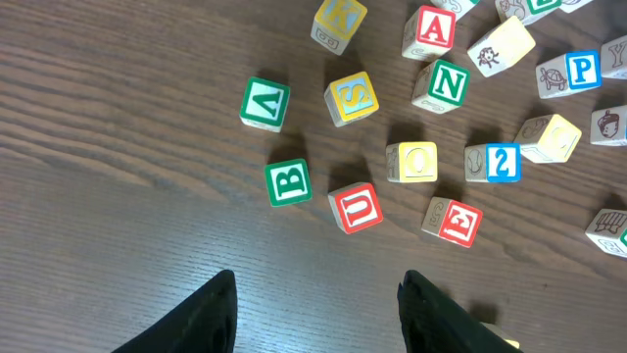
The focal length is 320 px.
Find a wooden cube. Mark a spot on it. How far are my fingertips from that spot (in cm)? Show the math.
Where the fingertips would meet: at (312, 289), depth ≈ 9.5 cm
Wooden cube: at (506, 44), depth ≈ 24.5 cm
Forward = object depth - fingertip depth = 24.5 - 9.5 = 15.0 cm
Right of the fingertips ≈ 14.9 cm
Down from the fingertips ≈ -13.7 cm
Distance = √(forward² + right² + down²) = √(15.0² + 14.9² + (-13.7)²) = 25.2 cm
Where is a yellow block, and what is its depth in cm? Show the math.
Pixel: (351, 88)
Edge pixels: (347, 77), (362, 117)
Apparent span = √((362 - 347)² + (117 - 77)²) = 43 px
Real span ≈ 3.0 cm
Distance = focal length × real span / apparent span = 320 × 3.0 / 43 = 22.3 cm
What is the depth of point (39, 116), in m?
0.233
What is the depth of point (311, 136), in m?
0.258
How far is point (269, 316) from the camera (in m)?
0.255
